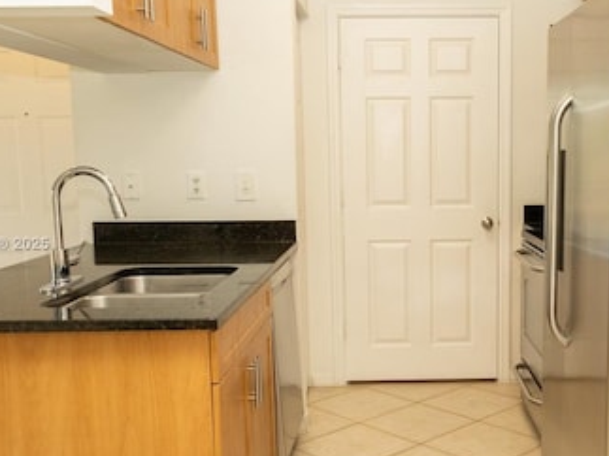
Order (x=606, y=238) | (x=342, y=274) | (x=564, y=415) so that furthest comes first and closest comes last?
(x=342, y=274) → (x=564, y=415) → (x=606, y=238)

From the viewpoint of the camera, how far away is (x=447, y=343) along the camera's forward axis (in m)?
4.02

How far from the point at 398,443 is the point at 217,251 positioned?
1159 mm

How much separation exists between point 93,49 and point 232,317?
1.13 metres

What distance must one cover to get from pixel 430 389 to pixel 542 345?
129cm

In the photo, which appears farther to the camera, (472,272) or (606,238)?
(472,272)

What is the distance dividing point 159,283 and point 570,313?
1.44 m

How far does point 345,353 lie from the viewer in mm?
4084

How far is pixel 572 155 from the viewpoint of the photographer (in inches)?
79.6

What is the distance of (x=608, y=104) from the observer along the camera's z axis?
1738mm

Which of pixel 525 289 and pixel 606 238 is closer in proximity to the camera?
pixel 606 238

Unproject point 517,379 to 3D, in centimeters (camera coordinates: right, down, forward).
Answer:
(110, 79, 368)

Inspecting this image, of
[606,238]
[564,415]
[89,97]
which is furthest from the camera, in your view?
[89,97]

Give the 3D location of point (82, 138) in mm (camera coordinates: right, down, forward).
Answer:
(-963, -392, 3431)

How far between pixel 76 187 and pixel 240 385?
1.81 metres

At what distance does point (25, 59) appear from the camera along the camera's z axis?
4.12 metres

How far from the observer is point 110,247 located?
3.33 metres

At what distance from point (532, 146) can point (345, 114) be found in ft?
3.35

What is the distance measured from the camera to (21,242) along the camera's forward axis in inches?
165

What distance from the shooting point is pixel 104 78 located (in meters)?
3.40

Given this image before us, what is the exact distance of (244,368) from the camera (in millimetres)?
2227

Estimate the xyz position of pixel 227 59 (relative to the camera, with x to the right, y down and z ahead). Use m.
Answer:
(-0.33, -0.74, 3.31)

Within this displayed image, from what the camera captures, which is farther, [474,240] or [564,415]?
[474,240]
